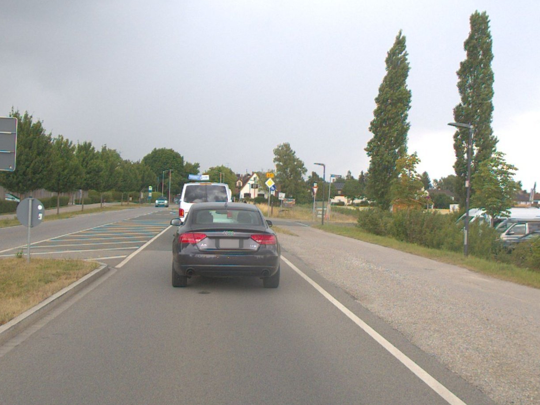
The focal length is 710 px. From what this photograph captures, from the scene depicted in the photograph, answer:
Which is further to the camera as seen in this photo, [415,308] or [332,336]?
[415,308]

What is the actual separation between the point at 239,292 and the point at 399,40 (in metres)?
52.4

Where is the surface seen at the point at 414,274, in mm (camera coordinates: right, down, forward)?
(3341, 1602, 16794)

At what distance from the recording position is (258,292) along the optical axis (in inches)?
448

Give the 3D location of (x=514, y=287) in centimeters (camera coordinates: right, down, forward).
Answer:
(510, 169, 1527)

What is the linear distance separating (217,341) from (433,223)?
3185 centimetres

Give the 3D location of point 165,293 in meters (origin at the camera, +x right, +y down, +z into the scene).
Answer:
(-1.64, 1.35, 11.09)

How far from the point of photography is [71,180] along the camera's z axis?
2452 inches

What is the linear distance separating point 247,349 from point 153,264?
28.9 ft

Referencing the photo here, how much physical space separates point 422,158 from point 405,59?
17.4 meters

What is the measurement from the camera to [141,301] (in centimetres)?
1022

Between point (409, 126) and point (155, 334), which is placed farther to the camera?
point (409, 126)

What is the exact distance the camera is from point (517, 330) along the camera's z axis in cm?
961

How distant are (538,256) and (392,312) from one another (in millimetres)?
14449

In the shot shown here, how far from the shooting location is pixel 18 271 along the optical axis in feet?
42.8

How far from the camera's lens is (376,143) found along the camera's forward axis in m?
60.4

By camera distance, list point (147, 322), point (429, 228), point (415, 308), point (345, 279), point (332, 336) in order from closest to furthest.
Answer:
point (332, 336) → point (147, 322) → point (415, 308) → point (345, 279) → point (429, 228)

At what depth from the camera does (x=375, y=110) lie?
2372 inches

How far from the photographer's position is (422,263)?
20.5 metres

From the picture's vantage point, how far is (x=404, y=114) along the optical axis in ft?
198

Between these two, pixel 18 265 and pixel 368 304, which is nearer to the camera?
pixel 368 304

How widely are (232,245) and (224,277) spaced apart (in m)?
0.56

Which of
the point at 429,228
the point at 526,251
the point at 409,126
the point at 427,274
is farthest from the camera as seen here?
the point at 409,126
